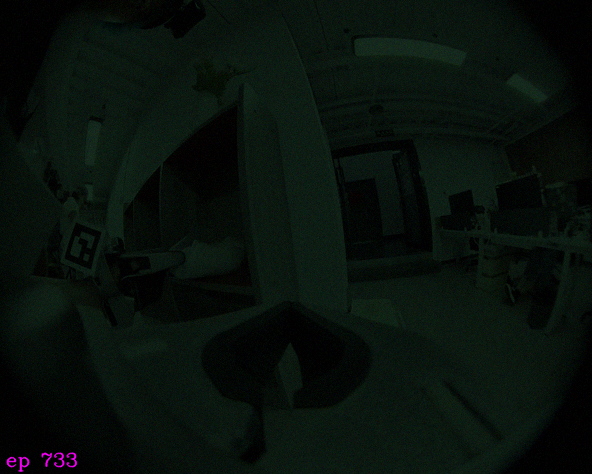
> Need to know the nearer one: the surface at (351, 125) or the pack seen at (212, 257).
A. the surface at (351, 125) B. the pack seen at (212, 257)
B
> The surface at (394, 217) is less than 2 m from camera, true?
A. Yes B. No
B
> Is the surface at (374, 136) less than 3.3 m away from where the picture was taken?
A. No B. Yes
B
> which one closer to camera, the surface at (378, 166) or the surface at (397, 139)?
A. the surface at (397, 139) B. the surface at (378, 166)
A
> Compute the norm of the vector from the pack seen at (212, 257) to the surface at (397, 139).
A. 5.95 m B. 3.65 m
B
